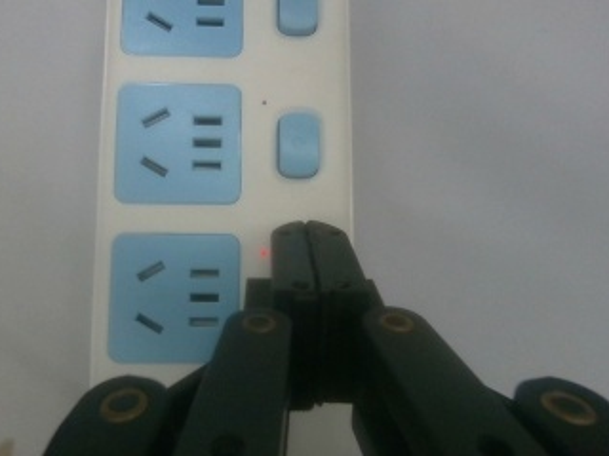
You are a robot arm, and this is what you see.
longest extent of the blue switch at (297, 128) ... 1.8 cm
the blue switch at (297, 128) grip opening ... 1.1 cm
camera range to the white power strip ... 11.4 cm
